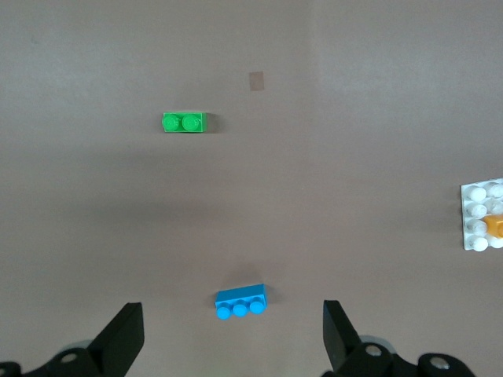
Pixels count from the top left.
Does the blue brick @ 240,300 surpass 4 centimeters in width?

yes

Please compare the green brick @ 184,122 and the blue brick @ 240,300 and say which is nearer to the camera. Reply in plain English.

Looks like the green brick.

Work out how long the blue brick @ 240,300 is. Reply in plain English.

It's about 9.9 centimeters long.

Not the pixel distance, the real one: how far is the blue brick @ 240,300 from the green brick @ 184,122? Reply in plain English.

33.5 centimeters or so.

